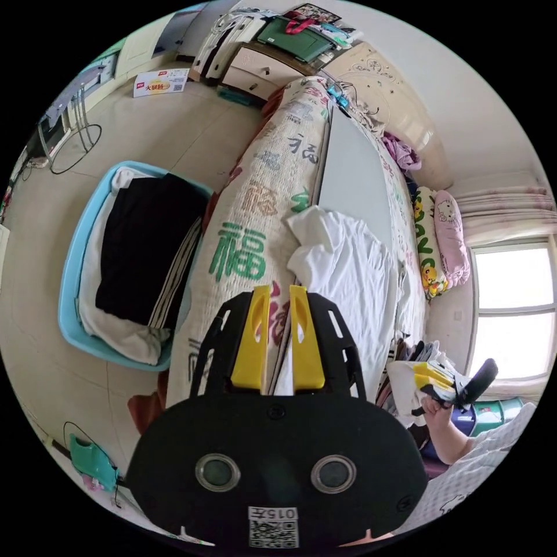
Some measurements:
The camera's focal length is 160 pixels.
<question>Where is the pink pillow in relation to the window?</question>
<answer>The pink pillow is next to the window.</answer>
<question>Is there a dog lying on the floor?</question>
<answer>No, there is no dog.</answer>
<question>Estimate how far from the lens the spot at 297,241 is. Report lengths in millimeters. A rough figure will do. Leave out the unit.</question>
<answer>360</answer>
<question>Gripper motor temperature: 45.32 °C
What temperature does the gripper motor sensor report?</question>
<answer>The gripper motor sensor reports 45.32 °C.</answer>
<question>distance from camera to the folded black garment located at 140,249? Report lengths in millimeters. A rough figure will do. Leave out the unit.</question>
<answer>316</answer>
<question>What's the range from the camera to the point located at 348,174? Report lengths in millimeters. A rough figure will do. Leave out the unit.</question>
<answer>502</answer>
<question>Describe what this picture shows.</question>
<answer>A fisheye view of a bedroom shows a black gripper with yellow jaws in front of a bed with clothes on it, while a tub of laundry sits on the floor.</answer>
<question>Judging from the image, how far is the point located at 348,174 from the spot at 358,317? Report lengths in millimeters. A rough figure will do. Leave out the unit.</question>
<answer>513</answer>
